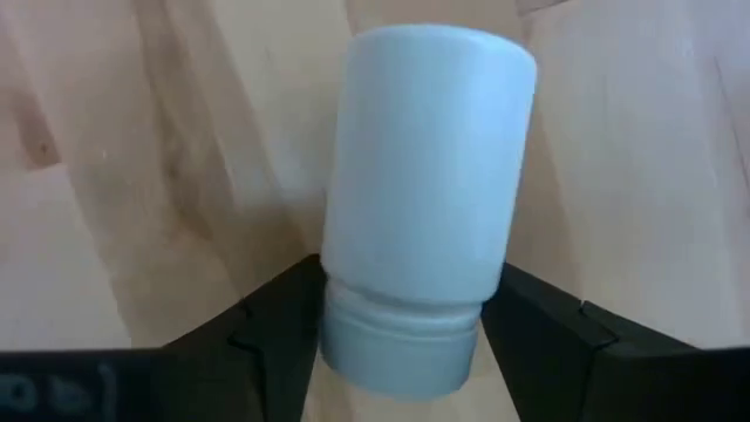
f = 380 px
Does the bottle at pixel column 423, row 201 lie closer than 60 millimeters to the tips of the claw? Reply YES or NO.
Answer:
YES
